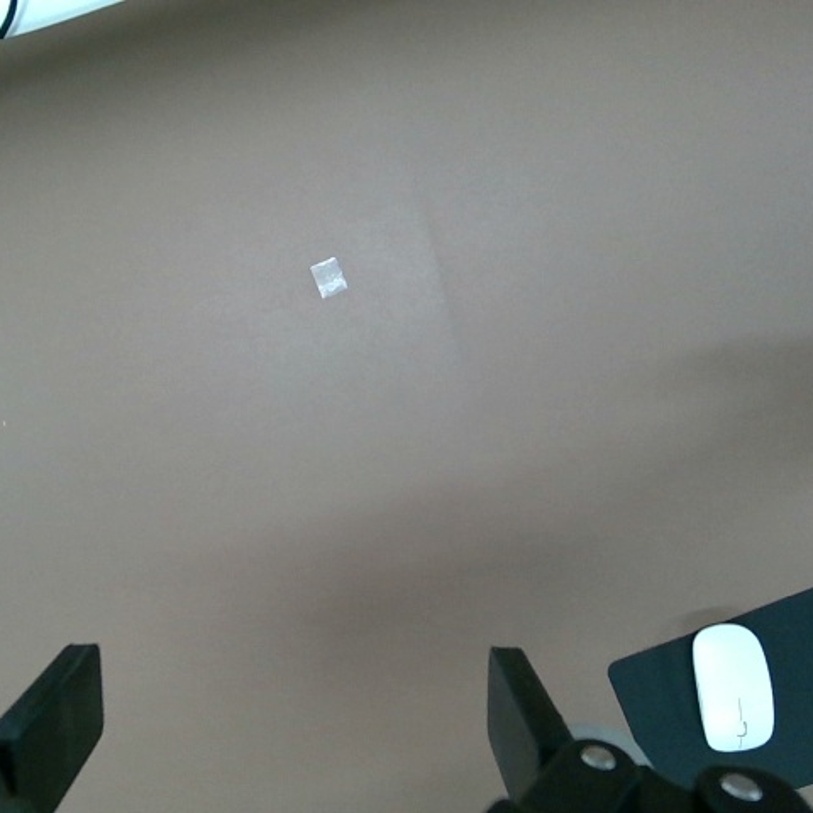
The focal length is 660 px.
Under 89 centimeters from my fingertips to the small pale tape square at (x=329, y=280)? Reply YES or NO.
YES

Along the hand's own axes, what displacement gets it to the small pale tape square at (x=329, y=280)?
0.3 centimeters to the right, then 14.2 centimeters up, then 42.3 centimeters forward

